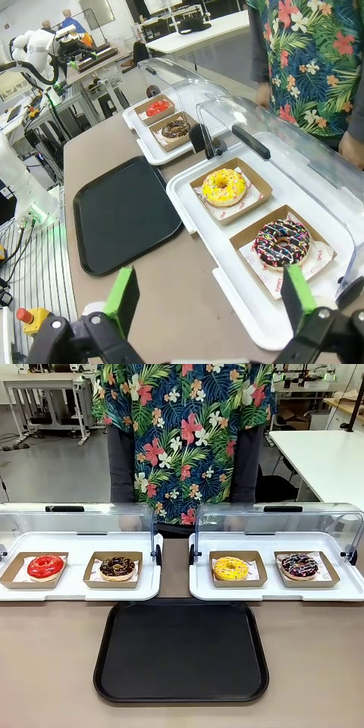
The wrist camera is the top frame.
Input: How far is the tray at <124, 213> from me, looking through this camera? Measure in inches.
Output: 26
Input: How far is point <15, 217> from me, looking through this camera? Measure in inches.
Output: 38
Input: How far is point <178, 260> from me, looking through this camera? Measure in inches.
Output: 20
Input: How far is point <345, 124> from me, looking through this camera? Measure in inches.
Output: 22
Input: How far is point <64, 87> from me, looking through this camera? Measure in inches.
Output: 92
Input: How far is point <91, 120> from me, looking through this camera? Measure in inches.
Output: 88
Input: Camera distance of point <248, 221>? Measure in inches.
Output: 20
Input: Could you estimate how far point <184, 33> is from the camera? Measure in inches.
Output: 81
